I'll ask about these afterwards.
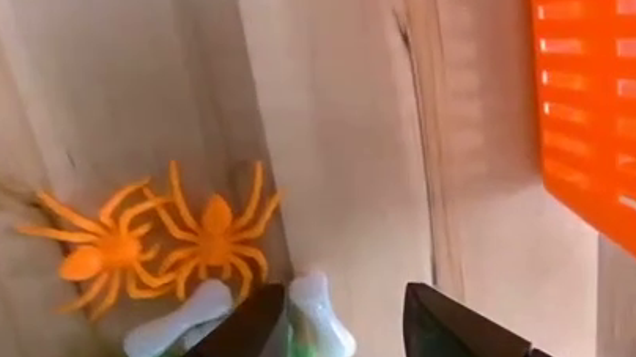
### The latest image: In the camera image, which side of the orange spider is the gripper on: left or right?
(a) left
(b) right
(b) right

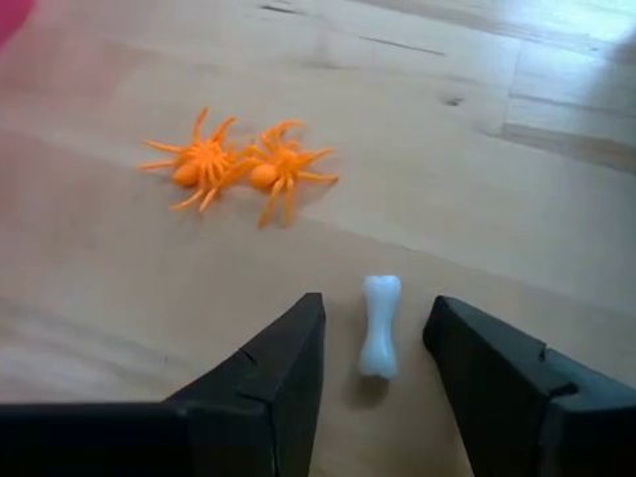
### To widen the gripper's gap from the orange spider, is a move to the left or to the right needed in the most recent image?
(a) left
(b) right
(b) right

